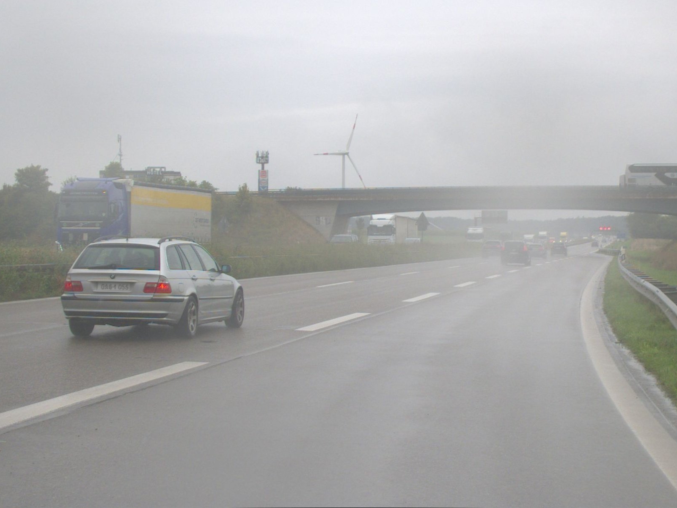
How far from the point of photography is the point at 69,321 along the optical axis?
1826 cm

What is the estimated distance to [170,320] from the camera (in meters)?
19.0

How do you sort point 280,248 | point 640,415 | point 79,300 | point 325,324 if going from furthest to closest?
1. point 280,248
2. point 325,324
3. point 79,300
4. point 640,415

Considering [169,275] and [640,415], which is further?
[169,275]

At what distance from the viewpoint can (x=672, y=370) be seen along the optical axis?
55.3 ft

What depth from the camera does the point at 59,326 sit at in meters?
18.4

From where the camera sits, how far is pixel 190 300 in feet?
66.6

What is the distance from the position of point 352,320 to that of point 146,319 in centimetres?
745

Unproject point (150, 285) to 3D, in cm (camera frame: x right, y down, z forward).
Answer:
(-240, 41, 1850)

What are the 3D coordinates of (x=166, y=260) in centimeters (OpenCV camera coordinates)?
(-219, 9, 1841)

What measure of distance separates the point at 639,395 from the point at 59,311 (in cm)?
753

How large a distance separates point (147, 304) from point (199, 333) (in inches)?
108

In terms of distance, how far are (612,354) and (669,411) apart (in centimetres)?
609

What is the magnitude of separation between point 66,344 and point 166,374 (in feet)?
12.1

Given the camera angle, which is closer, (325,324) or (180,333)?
(180,333)

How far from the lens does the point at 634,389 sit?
1525 centimetres

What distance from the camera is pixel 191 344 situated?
62.9 ft

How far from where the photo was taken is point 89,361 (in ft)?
55.0

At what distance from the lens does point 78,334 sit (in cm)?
1830

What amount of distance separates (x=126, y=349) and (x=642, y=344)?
291 inches

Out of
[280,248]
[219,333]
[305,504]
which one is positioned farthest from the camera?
[280,248]

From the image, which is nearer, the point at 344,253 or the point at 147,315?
the point at 147,315

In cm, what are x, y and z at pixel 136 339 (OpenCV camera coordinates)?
(-257, 108, 1846)
